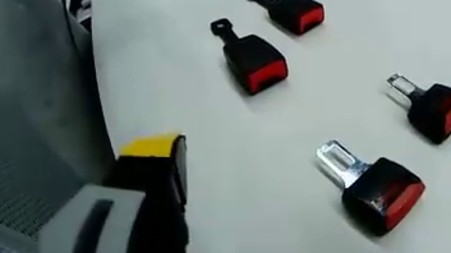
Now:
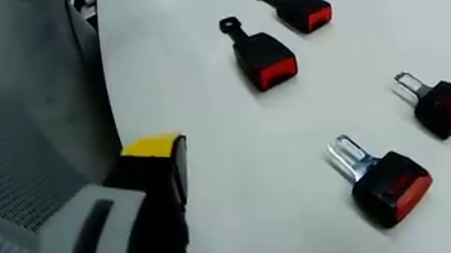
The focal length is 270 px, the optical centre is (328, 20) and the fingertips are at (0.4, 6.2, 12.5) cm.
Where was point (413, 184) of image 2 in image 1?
[404, 192]
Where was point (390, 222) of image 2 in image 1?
[381, 231]
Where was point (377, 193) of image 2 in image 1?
[367, 201]
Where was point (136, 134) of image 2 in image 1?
[134, 135]
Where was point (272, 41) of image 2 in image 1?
[263, 43]
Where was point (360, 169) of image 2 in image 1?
[351, 175]
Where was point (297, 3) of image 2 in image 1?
[289, 4]
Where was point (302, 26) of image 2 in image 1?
[293, 27]
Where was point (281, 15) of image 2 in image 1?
[273, 17]
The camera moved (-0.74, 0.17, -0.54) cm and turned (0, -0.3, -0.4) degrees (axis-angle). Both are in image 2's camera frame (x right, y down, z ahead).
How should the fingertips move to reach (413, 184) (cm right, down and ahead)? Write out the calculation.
Match in image 1: (404, 192)
Lens distortion: too large to triangulate
Estimated depth ≈ 16.0 cm
Right of the camera ≈ 6.1 cm
Down from the camera ≈ 11.7 cm
Offset = (right, down, depth) - fingertips = (6.1, 11.7, 16.0) - (0.4, 6.2, 12.5) = (5.7, 5.5, 3.5) cm
Between the fingers? no
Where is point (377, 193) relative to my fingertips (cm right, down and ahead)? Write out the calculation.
Match in image 1: (367, 201)
Lens distortion: too large to triangulate
Estimated depth ≈ 15.5 cm
Right of the camera ≈ 3.3 cm
Down from the camera ≈ 11.8 cm
Offset = (right, down, depth) - fingertips = (3.3, 11.8, 15.5) - (0.4, 6.2, 12.5) = (2.9, 5.6, 3.0) cm
Between the fingers? no
